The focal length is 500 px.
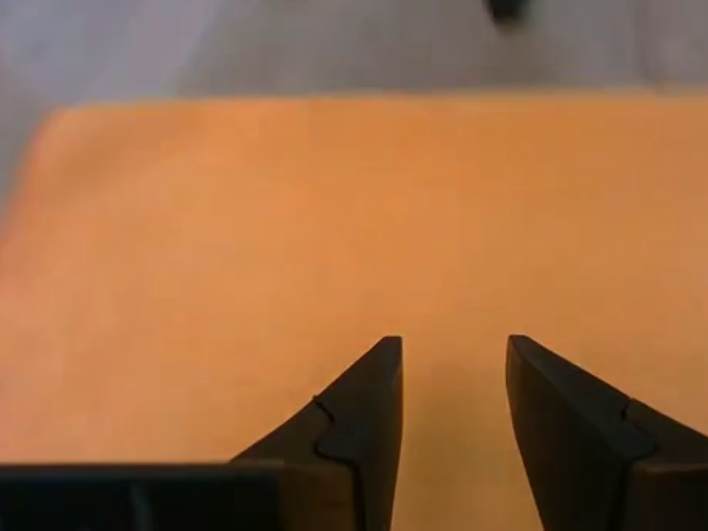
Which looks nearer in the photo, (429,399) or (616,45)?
(429,399)

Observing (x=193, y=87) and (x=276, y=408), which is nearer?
(x=276, y=408)

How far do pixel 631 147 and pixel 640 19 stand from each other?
2.76 inches

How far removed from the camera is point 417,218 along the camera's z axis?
149 mm

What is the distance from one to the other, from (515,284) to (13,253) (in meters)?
0.175

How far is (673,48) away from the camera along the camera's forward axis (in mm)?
162

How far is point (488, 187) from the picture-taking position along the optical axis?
0.146 meters

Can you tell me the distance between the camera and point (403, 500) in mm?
113

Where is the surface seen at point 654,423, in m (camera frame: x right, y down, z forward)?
(0.040, 0.021, 0.062)

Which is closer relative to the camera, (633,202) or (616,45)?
(633,202)

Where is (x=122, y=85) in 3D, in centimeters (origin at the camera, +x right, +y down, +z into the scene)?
(-10.4, -8.1, 24.0)

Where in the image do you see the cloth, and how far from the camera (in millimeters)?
(375, 209), 155 millimeters

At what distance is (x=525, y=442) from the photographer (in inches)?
3.52

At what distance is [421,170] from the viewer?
0.513ft

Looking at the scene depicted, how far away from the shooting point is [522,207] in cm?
13.9

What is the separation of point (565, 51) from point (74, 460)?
20.5cm

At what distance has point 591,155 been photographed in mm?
140

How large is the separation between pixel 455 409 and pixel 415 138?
8.9 centimetres
